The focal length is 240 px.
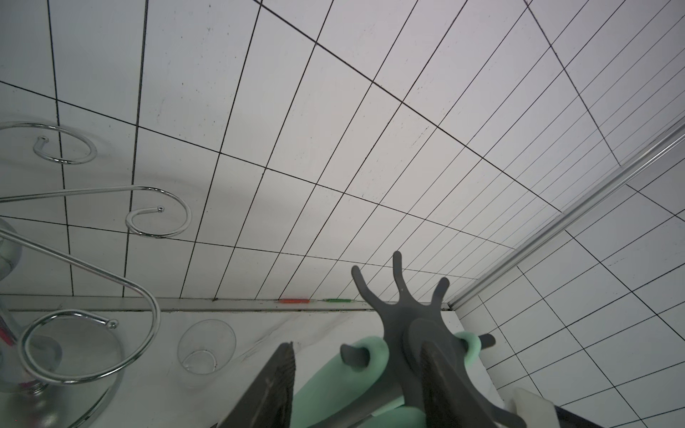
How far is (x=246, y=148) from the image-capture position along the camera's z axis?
32.6 cm

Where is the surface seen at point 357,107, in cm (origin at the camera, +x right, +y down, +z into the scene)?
(0.5, -13.6, 32.4)

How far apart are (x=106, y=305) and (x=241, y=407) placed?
475 millimetres

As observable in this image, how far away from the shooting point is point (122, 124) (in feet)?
0.886

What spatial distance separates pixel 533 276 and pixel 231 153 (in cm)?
84.2

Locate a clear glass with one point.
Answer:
(205, 346)

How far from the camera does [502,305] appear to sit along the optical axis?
771 millimetres

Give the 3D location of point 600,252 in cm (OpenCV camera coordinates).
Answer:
(62.8, 8.9, 61.3)

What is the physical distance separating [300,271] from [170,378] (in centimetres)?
25.5

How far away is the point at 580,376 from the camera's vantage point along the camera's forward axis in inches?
23.77

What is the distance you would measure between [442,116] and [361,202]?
184 mm

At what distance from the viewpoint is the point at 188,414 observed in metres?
0.335

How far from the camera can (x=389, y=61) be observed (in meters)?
0.294

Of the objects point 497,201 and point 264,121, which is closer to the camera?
point 264,121

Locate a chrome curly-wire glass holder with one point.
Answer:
[188, 212]

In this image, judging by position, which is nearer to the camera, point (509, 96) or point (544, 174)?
point (509, 96)

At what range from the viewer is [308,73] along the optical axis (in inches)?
11.15

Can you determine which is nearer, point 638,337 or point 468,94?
point 468,94

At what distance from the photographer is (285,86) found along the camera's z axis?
11.29 inches
